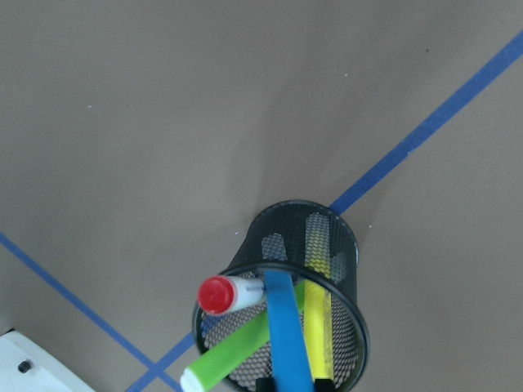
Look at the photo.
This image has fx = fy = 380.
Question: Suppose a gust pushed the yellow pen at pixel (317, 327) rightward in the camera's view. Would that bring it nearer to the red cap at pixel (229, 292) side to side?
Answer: No.

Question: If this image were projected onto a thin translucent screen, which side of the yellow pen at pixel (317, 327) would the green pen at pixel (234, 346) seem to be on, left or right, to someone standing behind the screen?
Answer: Right.

